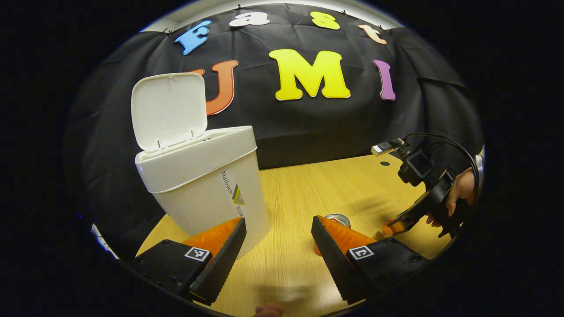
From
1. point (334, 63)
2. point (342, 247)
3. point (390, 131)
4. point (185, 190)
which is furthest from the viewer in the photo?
point (390, 131)

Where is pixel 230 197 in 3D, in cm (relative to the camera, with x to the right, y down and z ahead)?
(-7.5, 5.9, 19.4)

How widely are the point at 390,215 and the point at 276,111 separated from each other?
1.886 ft

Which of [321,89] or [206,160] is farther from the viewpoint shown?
[321,89]

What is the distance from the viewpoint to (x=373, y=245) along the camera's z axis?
65 mm

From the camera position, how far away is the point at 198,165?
0.145 m

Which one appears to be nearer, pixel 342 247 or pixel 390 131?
pixel 342 247

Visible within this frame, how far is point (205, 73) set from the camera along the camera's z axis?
44.1cm

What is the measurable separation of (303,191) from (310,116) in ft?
1.127

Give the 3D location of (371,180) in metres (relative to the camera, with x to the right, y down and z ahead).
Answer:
(0.343, 0.079, 0.451)

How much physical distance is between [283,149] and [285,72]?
1.255ft

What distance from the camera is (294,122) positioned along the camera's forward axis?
1.836 feet

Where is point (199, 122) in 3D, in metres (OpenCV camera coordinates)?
(-0.199, -0.113, 0.295)

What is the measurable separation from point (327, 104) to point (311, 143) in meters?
0.215

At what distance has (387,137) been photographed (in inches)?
23.81

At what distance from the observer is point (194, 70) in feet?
1.397

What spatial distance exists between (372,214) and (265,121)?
20.91 inches

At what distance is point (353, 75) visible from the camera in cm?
47.6

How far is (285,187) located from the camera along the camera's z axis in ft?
1.671

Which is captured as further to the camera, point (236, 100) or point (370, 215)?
point (236, 100)

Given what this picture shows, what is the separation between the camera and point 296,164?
67.5 centimetres

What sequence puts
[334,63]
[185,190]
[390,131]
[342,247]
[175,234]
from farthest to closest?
[390,131] → [334,63] → [175,234] → [185,190] → [342,247]

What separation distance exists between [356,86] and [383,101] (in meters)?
0.186
